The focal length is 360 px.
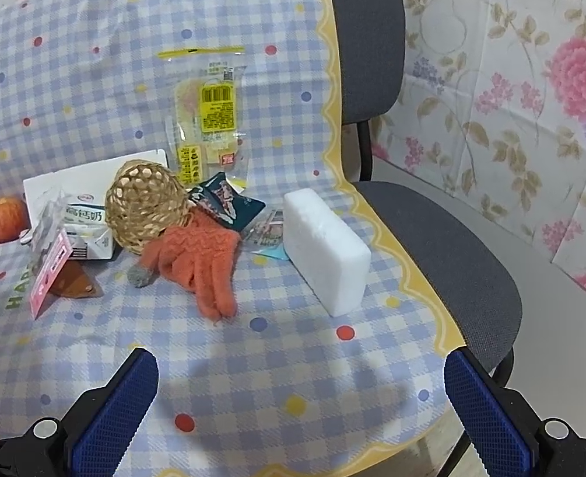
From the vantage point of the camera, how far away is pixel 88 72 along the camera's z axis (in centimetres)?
39.0

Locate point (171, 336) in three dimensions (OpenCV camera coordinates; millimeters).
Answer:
(-101, 80, 278)

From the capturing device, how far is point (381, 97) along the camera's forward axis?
0.50 m

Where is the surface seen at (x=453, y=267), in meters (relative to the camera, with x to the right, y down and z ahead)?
(0.167, 0.029, 0.348)

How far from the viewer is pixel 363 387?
0.25 metres

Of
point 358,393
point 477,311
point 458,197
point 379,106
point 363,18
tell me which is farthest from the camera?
point 458,197

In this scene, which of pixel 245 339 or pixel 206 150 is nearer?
pixel 245 339

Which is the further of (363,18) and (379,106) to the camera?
(379,106)

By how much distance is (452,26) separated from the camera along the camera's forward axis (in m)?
0.46

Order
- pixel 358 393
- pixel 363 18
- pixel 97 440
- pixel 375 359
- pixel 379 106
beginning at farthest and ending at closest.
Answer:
pixel 379 106
pixel 363 18
pixel 375 359
pixel 358 393
pixel 97 440

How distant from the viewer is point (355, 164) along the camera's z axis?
0.60 m

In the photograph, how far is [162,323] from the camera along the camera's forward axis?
288 millimetres

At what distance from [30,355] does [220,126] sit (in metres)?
0.37

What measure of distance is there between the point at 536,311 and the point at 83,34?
0.80 meters

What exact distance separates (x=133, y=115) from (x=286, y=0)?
0.873ft

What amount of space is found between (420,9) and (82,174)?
1.916 feet

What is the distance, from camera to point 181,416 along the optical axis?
0.23 meters

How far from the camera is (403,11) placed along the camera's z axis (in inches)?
17.77

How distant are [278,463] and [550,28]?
22.74 inches

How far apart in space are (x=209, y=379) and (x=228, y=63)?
38.8 centimetres

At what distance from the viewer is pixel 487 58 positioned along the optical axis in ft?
1.42

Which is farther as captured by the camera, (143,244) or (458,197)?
(458,197)

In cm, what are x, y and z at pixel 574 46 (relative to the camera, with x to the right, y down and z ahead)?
(36.0, -25.3, 30.7)
